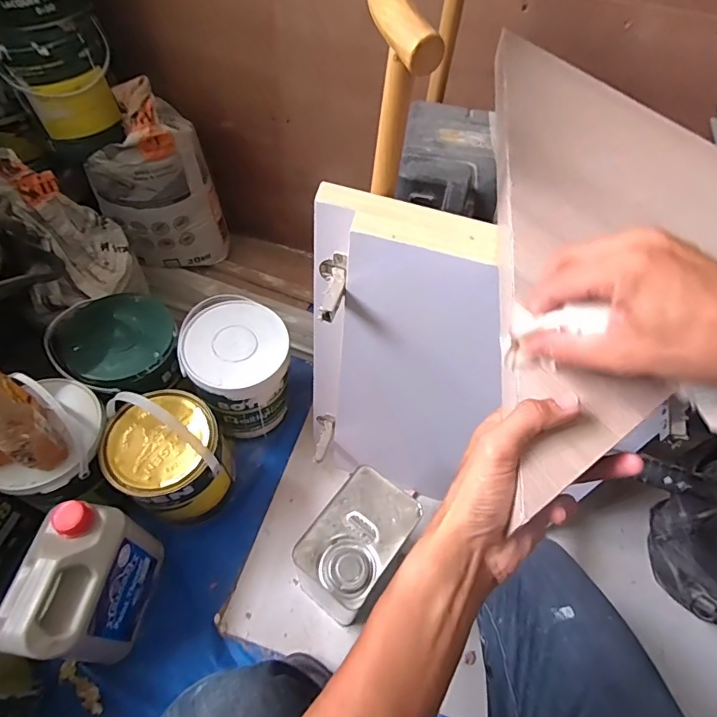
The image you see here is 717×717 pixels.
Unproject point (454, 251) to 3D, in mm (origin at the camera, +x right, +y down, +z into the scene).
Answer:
(92, -102, 450)

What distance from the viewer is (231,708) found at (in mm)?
300

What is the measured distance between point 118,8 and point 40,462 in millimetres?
772

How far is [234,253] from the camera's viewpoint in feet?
3.727

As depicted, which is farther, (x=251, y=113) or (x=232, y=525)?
(x=251, y=113)

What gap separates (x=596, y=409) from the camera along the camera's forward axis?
0.310 metres

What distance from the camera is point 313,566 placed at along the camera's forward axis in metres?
0.567

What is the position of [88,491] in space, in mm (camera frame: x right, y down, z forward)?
(-405, 200, 710)

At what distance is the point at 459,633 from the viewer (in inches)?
10.94

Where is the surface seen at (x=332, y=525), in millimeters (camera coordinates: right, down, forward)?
(-33, 210, 596)

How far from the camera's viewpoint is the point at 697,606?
2.406 feet

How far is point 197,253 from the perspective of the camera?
105.3cm

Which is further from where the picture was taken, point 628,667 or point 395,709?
point 628,667

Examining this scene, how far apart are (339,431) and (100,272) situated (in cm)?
51.4

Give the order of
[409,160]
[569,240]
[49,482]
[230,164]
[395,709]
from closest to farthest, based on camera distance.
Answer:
[395,709]
[569,240]
[409,160]
[49,482]
[230,164]

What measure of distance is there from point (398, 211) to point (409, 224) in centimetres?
1.9

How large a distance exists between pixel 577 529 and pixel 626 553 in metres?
0.087

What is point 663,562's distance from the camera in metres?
0.785

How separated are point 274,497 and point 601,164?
69.4 cm

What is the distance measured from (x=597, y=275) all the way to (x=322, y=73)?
0.735 metres

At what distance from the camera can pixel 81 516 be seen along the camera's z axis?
1.945ft

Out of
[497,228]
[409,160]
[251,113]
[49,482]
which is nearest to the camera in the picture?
[497,228]

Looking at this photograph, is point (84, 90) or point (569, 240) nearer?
point (569, 240)
